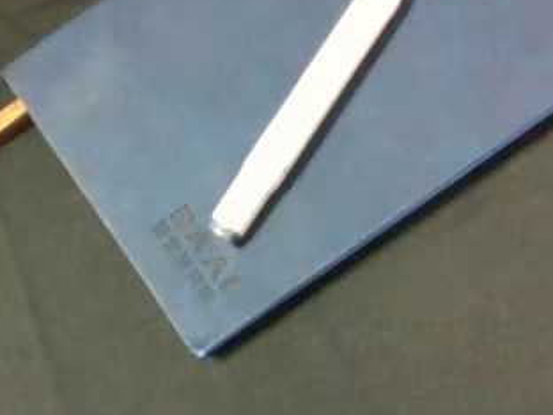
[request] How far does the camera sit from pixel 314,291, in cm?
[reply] The camera is 44.2 centimeters from pixel 314,291.
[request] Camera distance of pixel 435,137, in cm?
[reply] Roughly 43.6 centimeters.
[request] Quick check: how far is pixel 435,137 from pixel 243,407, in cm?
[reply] About 13.2 centimeters.
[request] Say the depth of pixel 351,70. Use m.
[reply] 0.438 meters from the camera.
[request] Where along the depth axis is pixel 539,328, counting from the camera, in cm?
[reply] Roughly 43.2 centimeters from the viewpoint.
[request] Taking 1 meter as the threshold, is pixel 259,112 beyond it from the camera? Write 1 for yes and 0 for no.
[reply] 0
